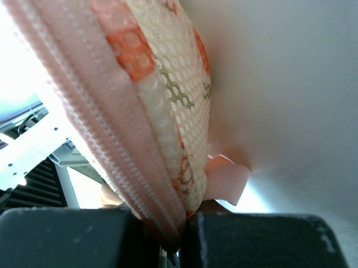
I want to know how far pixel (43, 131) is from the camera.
Looking through the camera, pixel (43, 131) is about 42.7 centimeters away.
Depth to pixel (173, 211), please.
From the viewpoint of this photo, pixel (173, 211) is 6.9 centimeters away.
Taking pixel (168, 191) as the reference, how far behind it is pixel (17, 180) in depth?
The additional distance from the camera to pixel (17, 180), beyond pixel (168, 191), is 35.6 centimeters.
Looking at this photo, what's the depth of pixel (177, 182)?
The camera sees pixel (177, 182) at a depth of 7.1 centimeters.
